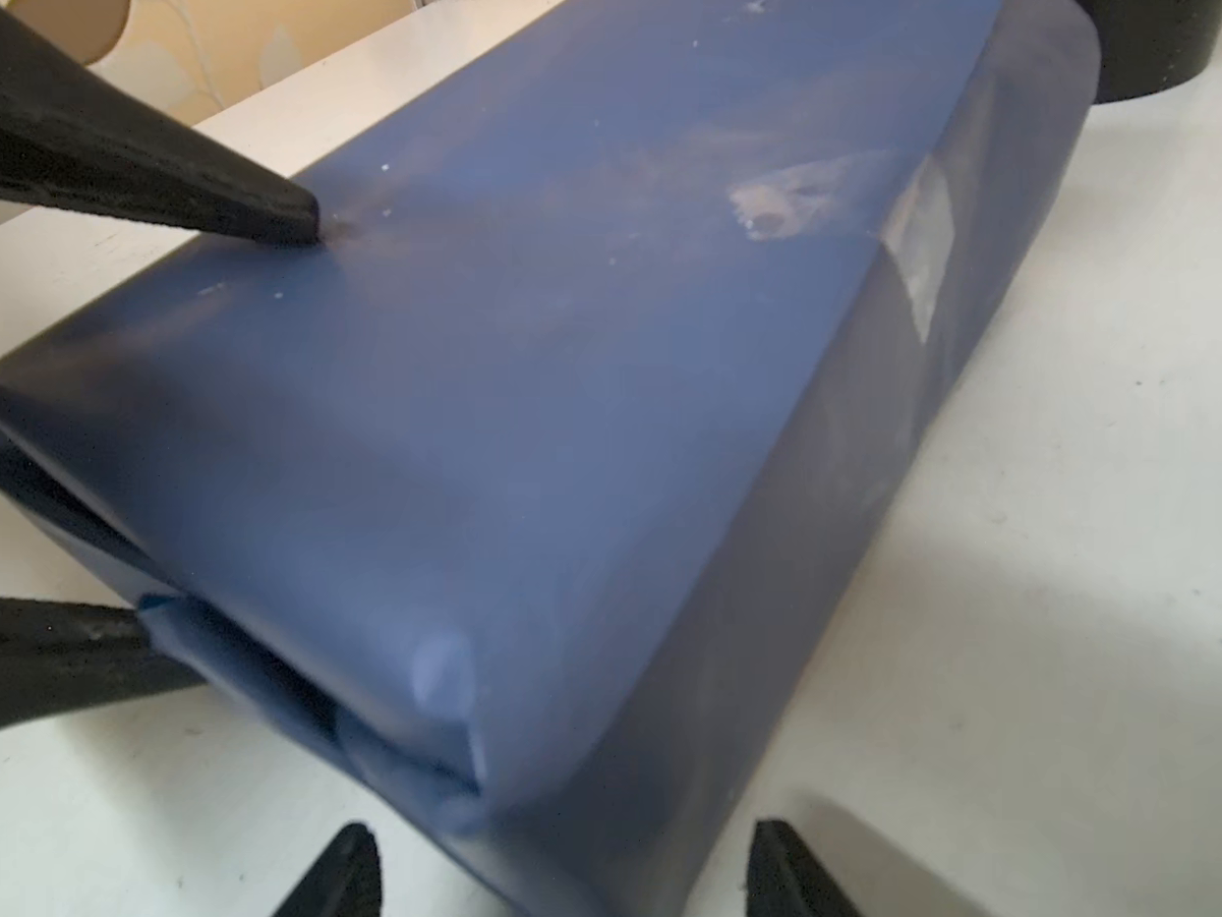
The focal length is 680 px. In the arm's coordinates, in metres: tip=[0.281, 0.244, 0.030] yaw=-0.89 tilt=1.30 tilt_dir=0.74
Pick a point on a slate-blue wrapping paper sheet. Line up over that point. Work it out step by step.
Slate-blue wrapping paper sheet: at (475, 471)
Where the gripper would land: (554, 860)
Gap right in the image ≈ 0.000 m
Gap up in the image ≈ 0.026 m
Image right, in the arm's axes = (cos(yaw), sin(yaw)) = (cos(-0.89), sin(-0.89)) = (0.629, -0.777)
Image up, in the arm's axes = (-sin(yaw), cos(yaw)) = (0.777, 0.629)
Move = gap right × image right + gap up × image up = 0.000 × (0.629, -0.777) + 0.026 × (0.777, 0.629) = (0.020, 0.016) m
Target = tip + move = (0.281, 0.244) + (0.020, 0.016) = (0.301, 0.260) m
Distance to move = √(0.020² + 0.016²) = 0.026 m
Lined up before the move (within 0.02 m)? 0.026 ≥ 0.02, so no
